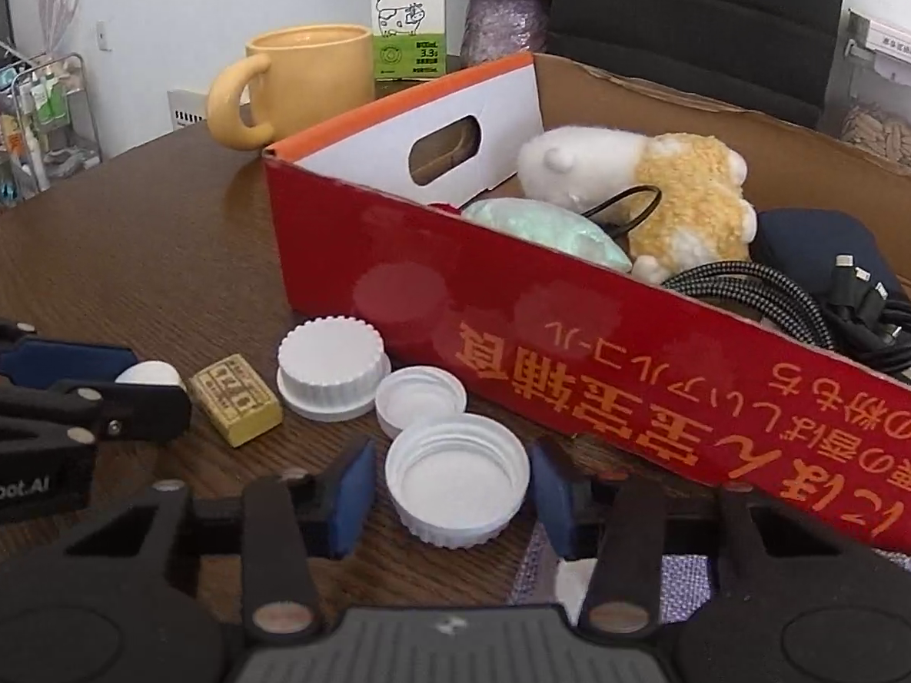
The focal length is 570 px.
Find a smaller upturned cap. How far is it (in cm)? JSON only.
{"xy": [419, 399], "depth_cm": 18.8}
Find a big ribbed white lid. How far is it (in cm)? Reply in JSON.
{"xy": [331, 366], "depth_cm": 19.0}
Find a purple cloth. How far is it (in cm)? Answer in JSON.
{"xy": [692, 578], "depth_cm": 13.1}
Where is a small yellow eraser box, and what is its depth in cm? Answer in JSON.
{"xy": [236, 398], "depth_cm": 18.1}
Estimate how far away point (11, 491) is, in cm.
8.9
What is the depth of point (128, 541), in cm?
7.4
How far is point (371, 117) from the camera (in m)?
0.237
